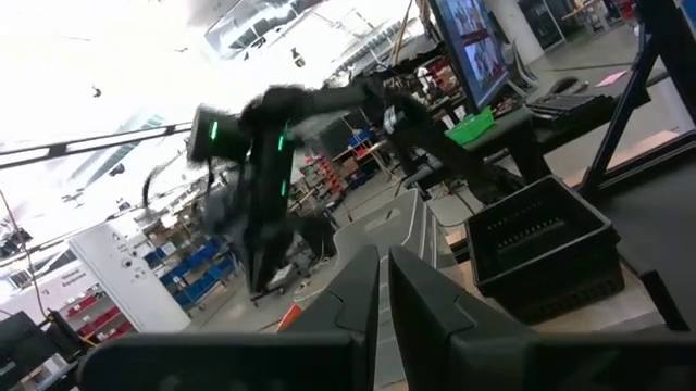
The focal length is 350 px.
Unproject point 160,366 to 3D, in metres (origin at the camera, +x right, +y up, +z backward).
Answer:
(-0.019, -0.017, -0.035)

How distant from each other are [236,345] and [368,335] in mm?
29

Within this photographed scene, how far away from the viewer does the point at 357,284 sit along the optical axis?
3.03 inches

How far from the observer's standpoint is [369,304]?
6.7 centimetres

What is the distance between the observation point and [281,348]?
0.035 meters

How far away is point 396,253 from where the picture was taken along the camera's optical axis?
9.8cm

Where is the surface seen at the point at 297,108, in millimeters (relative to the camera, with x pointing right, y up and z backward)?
(-74, 125, -486)

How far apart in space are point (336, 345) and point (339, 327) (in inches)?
1.00

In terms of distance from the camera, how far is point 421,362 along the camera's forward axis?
0.071 m

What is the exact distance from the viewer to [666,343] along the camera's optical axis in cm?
3.5

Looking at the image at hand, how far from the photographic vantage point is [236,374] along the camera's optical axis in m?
0.036

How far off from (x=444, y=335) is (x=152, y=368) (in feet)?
0.141

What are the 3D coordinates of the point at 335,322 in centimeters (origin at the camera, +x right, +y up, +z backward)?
(-0.3, -2.1, -6.0)

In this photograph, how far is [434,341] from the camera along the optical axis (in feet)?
0.208

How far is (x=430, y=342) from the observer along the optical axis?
6.6 centimetres
